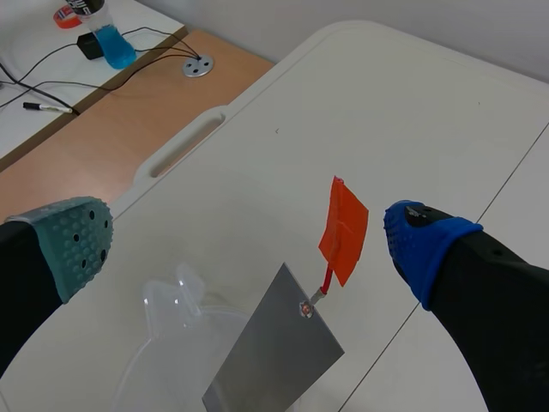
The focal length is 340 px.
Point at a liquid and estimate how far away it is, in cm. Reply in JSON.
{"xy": [118, 51], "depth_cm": 78.8}
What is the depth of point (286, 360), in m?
0.15
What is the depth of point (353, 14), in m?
0.52
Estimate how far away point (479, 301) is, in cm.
7.5
